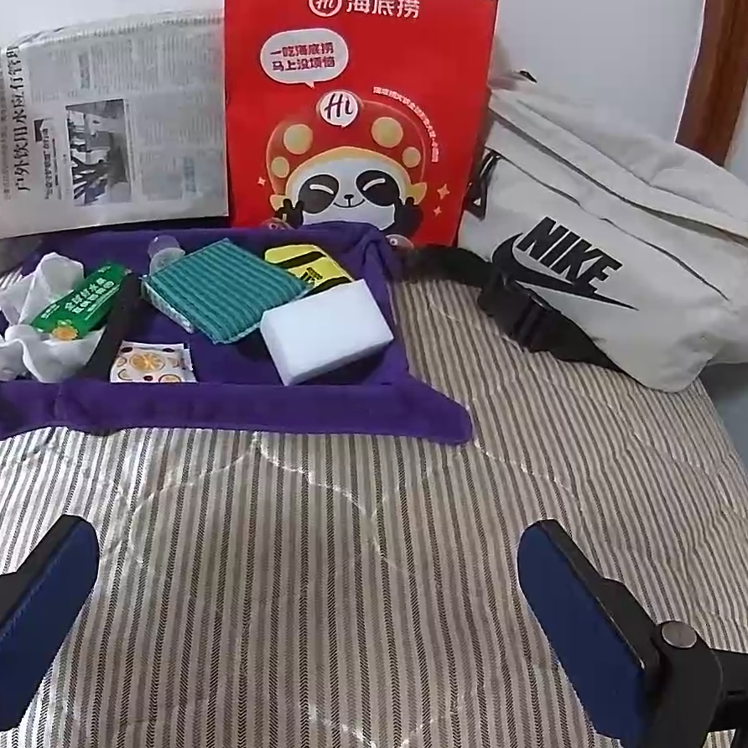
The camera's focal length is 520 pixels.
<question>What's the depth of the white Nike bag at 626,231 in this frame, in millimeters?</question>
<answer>Depth: 361 mm.</answer>
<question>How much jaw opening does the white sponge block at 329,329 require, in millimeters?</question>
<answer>Just about 54 mm.</answer>
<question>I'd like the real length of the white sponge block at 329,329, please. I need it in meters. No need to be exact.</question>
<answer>Best guess, 0.08 m.</answer>
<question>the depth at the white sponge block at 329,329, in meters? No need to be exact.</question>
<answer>About 0.35 m from the camera.</answer>
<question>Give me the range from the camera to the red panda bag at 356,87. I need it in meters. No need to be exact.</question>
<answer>I'd say 0.40 m.</answer>
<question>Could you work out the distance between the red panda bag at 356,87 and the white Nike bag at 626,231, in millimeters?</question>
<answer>Approximately 261 mm.</answer>
